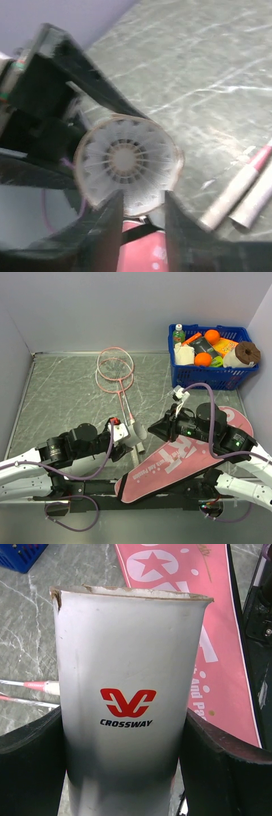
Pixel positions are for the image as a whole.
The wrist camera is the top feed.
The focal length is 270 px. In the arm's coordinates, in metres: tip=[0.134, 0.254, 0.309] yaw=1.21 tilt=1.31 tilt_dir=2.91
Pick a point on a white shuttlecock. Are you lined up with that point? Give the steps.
White shuttlecock: pixel (126, 159)
Spot straight below the gripper: (237, 247)
Gap right in the picture ~ -0.022 m
Gap up in the picture ~ 0.033 m
Picture right, in the arm's axes = (cos(yaw), sin(yaw)) = (cos(1.21), sin(1.21)) = (0.353, 0.936)
Picture up, in the arm's axes = (-sin(yaw), cos(yaw)) = (-0.936, 0.353)
Move = gap right * picture right + gap up * picture up = -0.022 * (0.353, 0.936) + 0.033 * (-0.936, 0.353) = (-0.039, -0.009) m
Target = tip + move = (0.134, 0.254) + (-0.039, -0.009) = (0.095, 0.245) m
Distance to move = sqrt((-0.039)**2 + (-0.009)**2) = 0.040 m
Lined up (within 0.02 m)? 0.040 >= 0.02, so no
